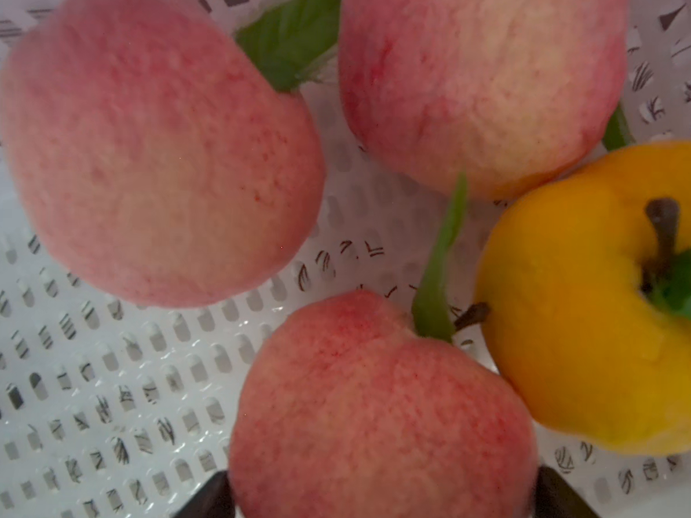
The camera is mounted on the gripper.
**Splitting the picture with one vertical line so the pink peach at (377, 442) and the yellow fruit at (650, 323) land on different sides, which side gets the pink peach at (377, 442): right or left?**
Left

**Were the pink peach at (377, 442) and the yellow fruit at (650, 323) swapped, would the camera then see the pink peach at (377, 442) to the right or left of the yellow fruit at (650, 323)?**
Right

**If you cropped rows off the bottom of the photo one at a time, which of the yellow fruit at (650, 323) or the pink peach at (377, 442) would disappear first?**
The pink peach

